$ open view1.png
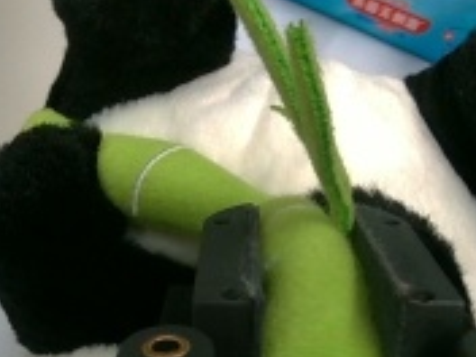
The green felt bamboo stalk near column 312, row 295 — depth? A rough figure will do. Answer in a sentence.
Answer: The distance between the lens and the green felt bamboo stalk near column 312, row 295 is 87mm.
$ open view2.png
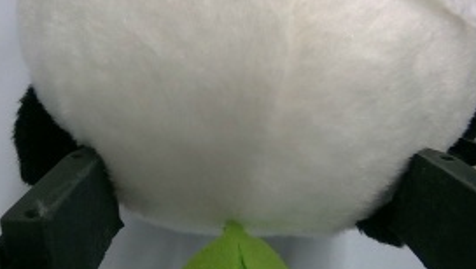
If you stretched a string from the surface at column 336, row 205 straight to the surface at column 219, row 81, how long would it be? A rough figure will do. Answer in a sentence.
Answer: The distance separating the surface at column 336, row 205 and the surface at column 219, row 81 is roughly 37mm.
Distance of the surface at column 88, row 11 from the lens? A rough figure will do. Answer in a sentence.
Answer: From where the picture was taken, the surface at column 88, row 11 is about 74mm away.
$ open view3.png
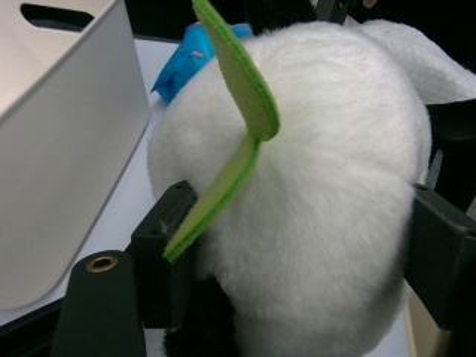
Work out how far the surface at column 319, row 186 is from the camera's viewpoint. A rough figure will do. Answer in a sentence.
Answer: The range from the camera to the surface at column 319, row 186 is 77mm.
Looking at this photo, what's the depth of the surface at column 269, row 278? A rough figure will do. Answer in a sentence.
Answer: Relative to the camera, the surface at column 269, row 278 sits at a depth of 79mm.
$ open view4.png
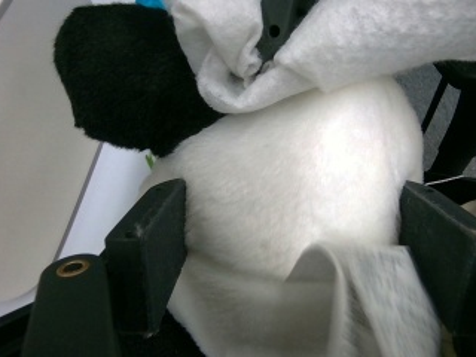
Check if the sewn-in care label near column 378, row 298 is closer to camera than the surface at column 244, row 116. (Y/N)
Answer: Y.
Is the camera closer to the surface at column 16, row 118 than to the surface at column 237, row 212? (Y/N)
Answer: N.
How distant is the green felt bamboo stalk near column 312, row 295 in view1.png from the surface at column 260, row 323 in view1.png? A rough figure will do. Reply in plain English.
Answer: Straight-line distance, the surface at column 260, row 323 in view1.png to the green felt bamboo stalk near column 312, row 295 in view1.png: 11mm.
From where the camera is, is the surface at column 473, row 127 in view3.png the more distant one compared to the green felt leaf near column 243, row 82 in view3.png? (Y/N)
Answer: Y.
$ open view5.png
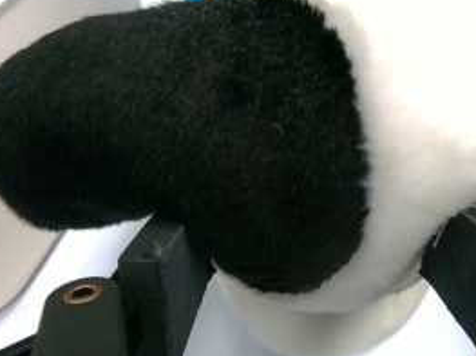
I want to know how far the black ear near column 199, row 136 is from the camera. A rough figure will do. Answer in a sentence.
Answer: Seen from the camera, the black ear near column 199, row 136 lies at a depth of 73mm.
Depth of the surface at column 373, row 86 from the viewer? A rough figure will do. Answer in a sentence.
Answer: The surface at column 373, row 86 has a depth from the camera of 85mm.
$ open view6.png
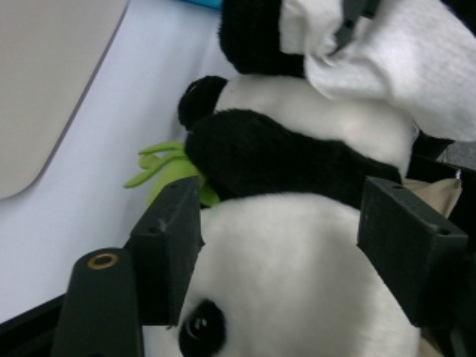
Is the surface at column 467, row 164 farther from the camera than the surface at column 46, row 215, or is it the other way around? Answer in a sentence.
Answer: Depth comparison of the surface at column 467, row 164 and the surface at column 46, row 215: the farther is the surface at column 467, row 164.
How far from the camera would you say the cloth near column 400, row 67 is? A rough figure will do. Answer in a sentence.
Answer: The camera sees the cloth near column 400, row 67 at a depth of 116mm.
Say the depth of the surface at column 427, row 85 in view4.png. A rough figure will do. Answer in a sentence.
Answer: In camera coordinates, the surface at column 427, row 85 in view4.png has a depth of 1106mm.
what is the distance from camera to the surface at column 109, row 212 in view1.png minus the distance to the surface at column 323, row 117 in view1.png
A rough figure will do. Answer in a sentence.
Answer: Measured from the camera, the surface at column 109, row 212 in view1.png sits behind the surface at column 323, row 117 in view1.png by 41mm.
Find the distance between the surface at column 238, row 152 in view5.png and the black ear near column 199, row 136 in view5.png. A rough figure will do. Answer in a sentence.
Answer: The real-world distance between the surface at column 238, row 152 in view5.png and the black ear near column 199, row 136 in view5.png is approximately 7mm.
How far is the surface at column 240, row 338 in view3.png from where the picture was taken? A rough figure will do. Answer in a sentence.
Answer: The surface at column 240, row 338 in view3.png has a depth from the camera of 85mm.
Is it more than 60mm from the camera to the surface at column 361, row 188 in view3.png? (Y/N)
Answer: Y.
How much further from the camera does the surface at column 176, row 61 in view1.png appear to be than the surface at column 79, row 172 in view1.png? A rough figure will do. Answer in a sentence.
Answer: The additional distance from the camera to the surface at column 176, row 61 in view1.png, beyond the surface at column 79, row 172 in view1.png, is 36mm.
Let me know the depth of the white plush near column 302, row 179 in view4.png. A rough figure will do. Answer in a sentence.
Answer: Along the camera's viewing axis, the white plush near column 302, row 179 in view4.png is 100mm out.
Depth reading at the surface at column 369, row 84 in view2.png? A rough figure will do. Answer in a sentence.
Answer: The depth at the surface at column 369, row 84 in view2.png is 71mm.
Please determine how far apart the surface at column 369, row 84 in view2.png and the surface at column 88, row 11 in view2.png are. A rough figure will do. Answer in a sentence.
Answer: The vector from the surface at column 369, row 84 in view2.png to the surface at column 88, row 11 in view2.png has a length of 56mm.
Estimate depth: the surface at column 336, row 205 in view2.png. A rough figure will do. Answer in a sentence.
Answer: In camera coordinates, the surface at column 336, row 205 in view2.png has a depth of 82mm.
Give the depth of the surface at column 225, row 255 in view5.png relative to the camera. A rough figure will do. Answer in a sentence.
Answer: In camera coordinates, the surface at column 225, row 255 in view5.png has a depth of 85mm.
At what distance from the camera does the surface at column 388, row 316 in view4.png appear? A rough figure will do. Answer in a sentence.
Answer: The range from the camera to the surface at column 388, row 316 in view4.png is 68mm.
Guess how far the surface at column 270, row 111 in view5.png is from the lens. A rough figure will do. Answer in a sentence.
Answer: The distance between the camera and the surface at column 270, row 111 in view5.png comes out to 74mm.
